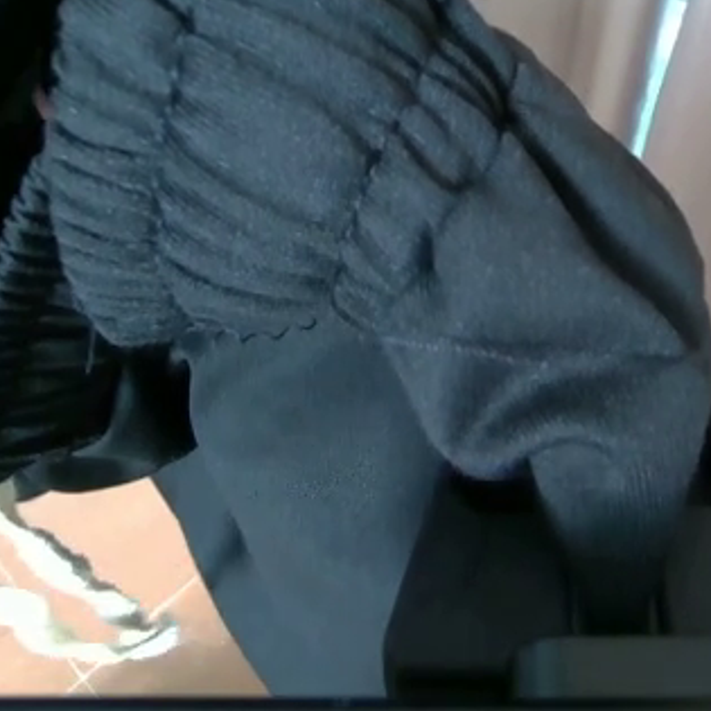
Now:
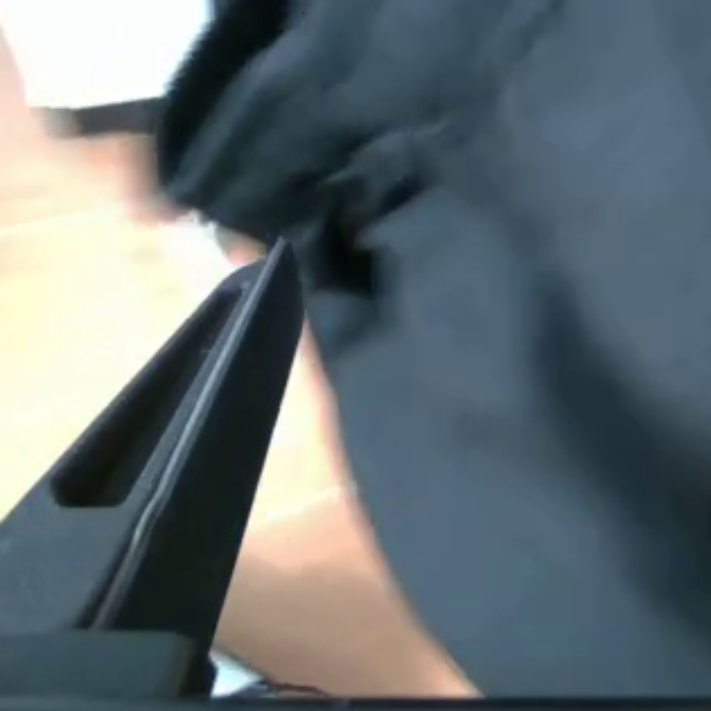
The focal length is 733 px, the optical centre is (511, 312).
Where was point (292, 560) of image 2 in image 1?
[213, 633]
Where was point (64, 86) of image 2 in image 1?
out of view
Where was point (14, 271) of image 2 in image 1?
out of view
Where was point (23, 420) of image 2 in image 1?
out of view
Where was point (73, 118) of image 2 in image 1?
out of view
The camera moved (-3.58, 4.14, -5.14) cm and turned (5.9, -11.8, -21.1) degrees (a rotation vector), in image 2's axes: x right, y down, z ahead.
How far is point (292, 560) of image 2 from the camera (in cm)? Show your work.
Match in image 1: (213, 633)
Lens distortion: small
With the camera's turn undone = (213, 633) rotated by (-5.9, 11.8, 21.1) degrees = (263, 597)
Disparity in y = 597 - 560 = 37 px
Pixels from centre = 597 - 312 = 285 px
Depth = (focal length · move down - pixels from centre · move ahead) / disparity = (733 · 4.14 - 285 · (-5.14)) / 37 = (3034.62 - (-1464.9)) / 37 = 4499.52 / 37 = 121.6 cm
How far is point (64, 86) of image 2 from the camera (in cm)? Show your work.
Match in image 1: out of view, so can't triangulate
Depth ≈ 173.5 cm
